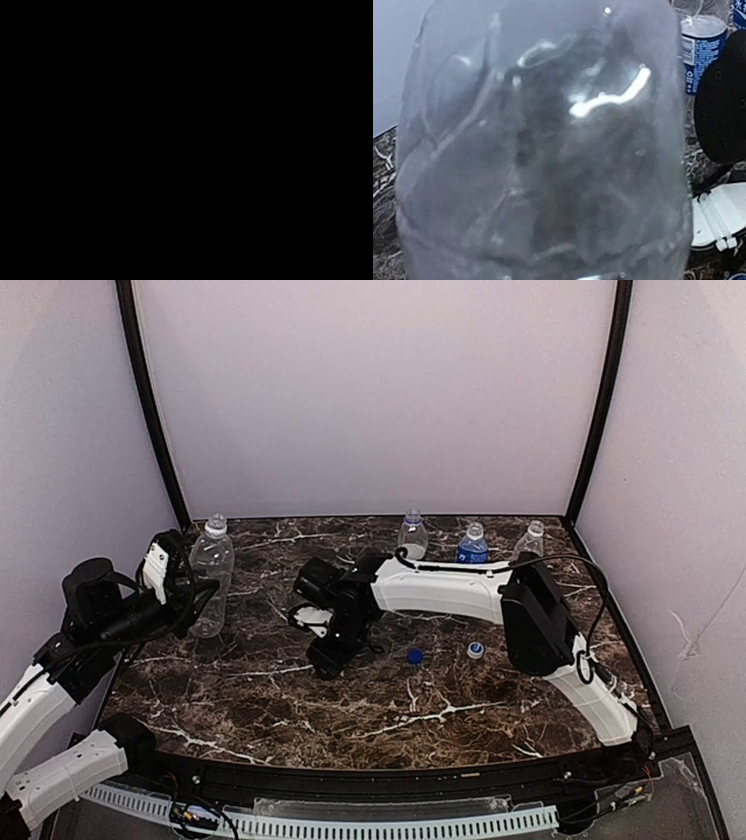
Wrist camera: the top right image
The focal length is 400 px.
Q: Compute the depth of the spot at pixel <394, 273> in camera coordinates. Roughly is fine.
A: ~39 cm
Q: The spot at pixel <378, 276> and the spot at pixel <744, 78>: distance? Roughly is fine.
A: ~40 cm
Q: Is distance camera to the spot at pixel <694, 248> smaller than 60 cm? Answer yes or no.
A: yes
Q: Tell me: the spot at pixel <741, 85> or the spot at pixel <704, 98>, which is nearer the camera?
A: the spot at pixel <741, 85>
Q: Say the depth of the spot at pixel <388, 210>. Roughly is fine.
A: ~46 cm
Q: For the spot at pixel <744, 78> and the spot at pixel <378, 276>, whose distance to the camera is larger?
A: the spot at pixel <378, 276>
